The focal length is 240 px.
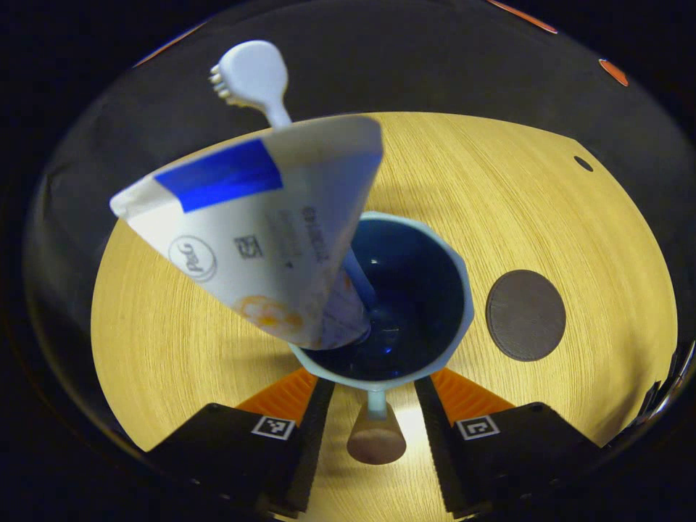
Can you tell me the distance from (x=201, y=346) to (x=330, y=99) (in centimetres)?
47.0

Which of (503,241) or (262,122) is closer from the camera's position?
(503,241)

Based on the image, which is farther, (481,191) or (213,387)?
(481,191)

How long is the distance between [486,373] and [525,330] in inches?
2.78

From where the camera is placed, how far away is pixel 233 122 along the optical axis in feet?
1.086

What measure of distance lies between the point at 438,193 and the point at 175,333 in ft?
1.398

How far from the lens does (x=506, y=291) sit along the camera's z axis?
0.213 metres

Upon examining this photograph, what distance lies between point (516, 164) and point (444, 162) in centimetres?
16.6

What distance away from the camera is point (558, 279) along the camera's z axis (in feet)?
0.687

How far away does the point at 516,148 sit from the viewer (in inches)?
13.58

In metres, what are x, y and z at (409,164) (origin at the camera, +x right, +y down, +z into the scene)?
(0.095, -0.176, 0.331)

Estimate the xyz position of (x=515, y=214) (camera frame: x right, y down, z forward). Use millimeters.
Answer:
(239, -79, 265)

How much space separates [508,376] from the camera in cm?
16.8

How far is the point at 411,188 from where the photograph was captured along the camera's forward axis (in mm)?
302

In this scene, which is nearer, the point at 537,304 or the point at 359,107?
the point at 537,304

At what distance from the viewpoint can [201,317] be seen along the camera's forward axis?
0.808 feet

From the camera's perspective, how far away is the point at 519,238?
245mm

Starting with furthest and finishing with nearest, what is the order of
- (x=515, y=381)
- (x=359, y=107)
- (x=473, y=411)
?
(x=359, y=107) > (x=515, y=381) > (x=473, y=411)

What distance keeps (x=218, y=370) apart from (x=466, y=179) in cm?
45.0

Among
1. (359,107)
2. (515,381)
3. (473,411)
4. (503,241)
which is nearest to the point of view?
(473,411)

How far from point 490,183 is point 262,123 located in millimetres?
427

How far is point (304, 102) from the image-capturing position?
316mm

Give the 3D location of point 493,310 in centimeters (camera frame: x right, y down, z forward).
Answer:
(15.3, 6.0, 20.6)
